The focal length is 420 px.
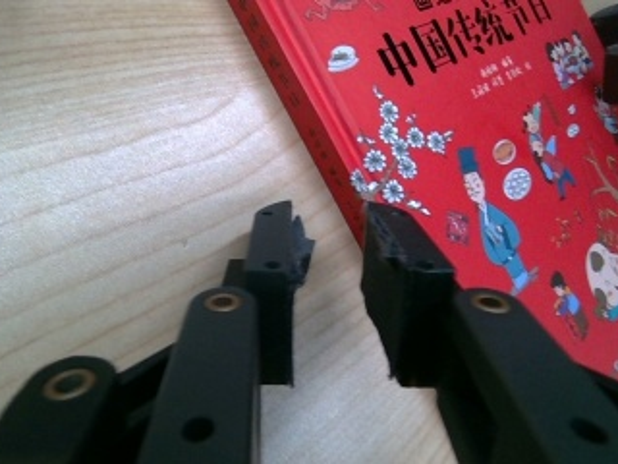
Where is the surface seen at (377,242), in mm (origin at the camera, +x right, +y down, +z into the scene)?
(14, 2, 85)

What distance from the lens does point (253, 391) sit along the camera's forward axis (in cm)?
5.4

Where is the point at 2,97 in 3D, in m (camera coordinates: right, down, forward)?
(-0.065, -0.029, 0.086)

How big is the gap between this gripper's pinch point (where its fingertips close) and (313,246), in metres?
0.005

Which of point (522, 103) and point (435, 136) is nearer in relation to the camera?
point (435, 136)

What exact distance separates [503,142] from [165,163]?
116 mm

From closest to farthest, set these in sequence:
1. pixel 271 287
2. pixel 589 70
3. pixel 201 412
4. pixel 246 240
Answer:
pixel 201 412
pixel 271 287
pixel 246 240
pixel 589 70

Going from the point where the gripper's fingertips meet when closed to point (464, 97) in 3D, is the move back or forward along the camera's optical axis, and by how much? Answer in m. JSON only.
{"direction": "forward", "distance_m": 0.033}

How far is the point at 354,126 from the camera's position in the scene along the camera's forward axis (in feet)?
0.388

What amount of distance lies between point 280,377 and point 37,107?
0.255ft

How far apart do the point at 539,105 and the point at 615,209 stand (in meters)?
0.057

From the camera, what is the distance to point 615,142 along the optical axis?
0.192 metres

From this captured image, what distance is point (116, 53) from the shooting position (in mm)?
100

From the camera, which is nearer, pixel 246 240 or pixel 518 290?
pixel 246 240

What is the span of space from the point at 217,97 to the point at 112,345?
6.7 centimetres

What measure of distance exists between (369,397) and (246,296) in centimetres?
6.7

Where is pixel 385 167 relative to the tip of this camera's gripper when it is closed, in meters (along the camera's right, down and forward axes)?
(0.017, -0.020, 0.007)

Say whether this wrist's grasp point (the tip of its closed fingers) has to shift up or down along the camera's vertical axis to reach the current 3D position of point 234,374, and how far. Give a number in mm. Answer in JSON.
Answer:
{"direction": "down", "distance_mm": 16}

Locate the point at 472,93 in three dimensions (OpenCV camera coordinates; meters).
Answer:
(0.056, -0.048, 0.148)

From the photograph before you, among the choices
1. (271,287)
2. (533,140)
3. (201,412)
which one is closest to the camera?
(201,412)

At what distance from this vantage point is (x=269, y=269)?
2.80 inches

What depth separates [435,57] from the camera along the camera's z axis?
0.465 ft

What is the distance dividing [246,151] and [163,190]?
25mm

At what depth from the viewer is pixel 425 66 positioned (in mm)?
138

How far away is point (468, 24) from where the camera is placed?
0.507 feet

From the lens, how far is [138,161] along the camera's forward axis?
9.7cm

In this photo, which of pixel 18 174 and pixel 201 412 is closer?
pixel 201 412
